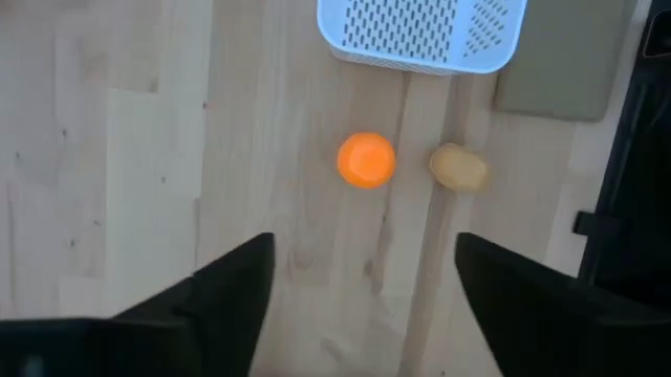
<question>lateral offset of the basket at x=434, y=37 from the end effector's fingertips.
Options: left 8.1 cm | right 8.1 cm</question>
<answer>right 8.1 cm</answer>
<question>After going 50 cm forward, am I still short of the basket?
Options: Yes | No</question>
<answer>No</answer>
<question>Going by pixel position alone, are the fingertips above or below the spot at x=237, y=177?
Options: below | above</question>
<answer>below</answer>
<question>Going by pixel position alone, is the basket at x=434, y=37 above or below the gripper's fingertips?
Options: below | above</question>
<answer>above</answer>
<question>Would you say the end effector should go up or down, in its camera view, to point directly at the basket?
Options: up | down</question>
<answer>up</answer>
